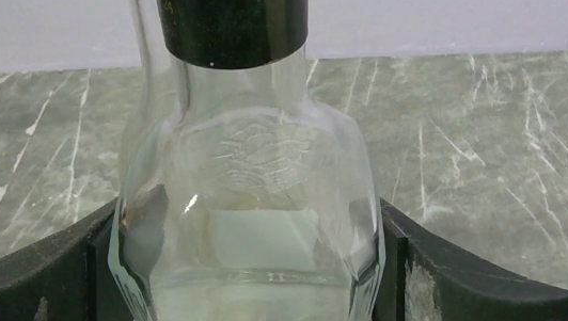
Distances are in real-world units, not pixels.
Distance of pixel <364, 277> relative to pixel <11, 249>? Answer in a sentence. Pixel <11, 249> and pixel <364, 277> are 326 mm apart.
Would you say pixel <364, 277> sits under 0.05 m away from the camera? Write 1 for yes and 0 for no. 0
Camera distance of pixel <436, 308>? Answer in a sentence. In this image, the depth of pixel <436, 308> is roughly 83 mm.
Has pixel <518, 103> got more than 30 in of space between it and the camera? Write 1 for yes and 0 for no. 0
